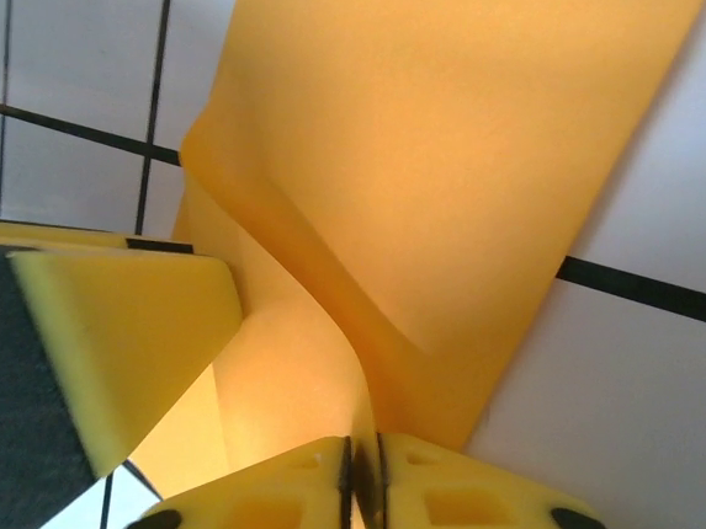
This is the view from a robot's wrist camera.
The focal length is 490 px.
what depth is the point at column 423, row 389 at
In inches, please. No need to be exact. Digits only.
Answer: 4
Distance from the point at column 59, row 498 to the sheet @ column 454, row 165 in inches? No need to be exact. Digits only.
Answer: 3
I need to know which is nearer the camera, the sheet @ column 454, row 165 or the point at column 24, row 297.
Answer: point at column 24, row 297
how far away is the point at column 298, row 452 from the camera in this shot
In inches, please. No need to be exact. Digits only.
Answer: 3
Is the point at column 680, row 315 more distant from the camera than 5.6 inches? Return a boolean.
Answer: false
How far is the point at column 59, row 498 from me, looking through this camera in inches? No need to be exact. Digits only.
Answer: 3
